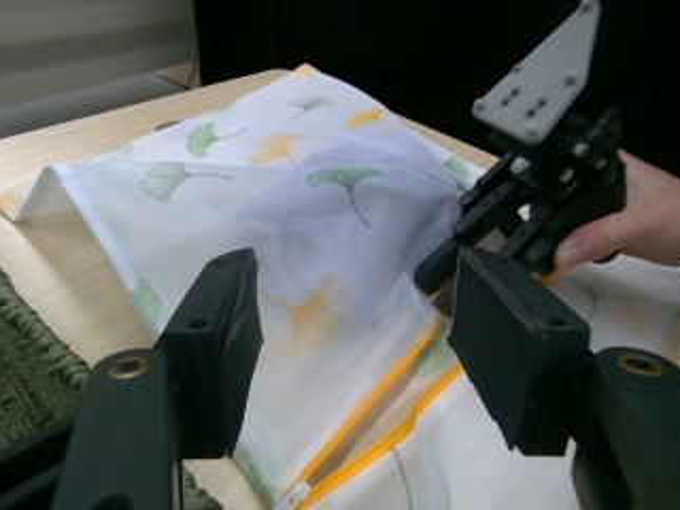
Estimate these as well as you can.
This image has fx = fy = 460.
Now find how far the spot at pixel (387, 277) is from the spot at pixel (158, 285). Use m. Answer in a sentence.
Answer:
Going straight from the spot at pixel (158, 285) to the spot at pixel (387, 277) covers 0.145 metres.
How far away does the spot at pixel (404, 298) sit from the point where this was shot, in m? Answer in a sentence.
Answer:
The spot at pixel (404, 298) lies at roughly 0.313 metres from the camera.
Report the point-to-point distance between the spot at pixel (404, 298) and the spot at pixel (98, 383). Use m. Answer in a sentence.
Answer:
The spot at pixel (98, 383) lies at a distance from the spot at pixel (404, 298) of about 0.262 metres.
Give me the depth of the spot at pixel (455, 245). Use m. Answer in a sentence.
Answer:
Looking through the camera, the spot at pixel (455, 245) is about 0.318 metres away.
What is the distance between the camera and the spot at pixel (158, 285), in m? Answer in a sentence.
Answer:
In this image, the depth of the spot at pixel (158, 285) is roughly 0.261 metres.
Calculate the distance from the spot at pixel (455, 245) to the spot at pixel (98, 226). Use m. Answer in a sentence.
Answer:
The actual distance between the spot at pixel (455, 245) and the spot at pixel (98, 226) is close to 0.231 metres.
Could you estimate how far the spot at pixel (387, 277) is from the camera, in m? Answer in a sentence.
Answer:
The spot at pixel (387, 277) lies at roughly 0.309 metres from the camera.
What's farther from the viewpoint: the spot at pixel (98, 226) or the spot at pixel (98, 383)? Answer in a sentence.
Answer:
For the spot at pixel (98, 226) versus the spot at pixel (98, 383), the deeper object is the spot at pixel (98, 226).
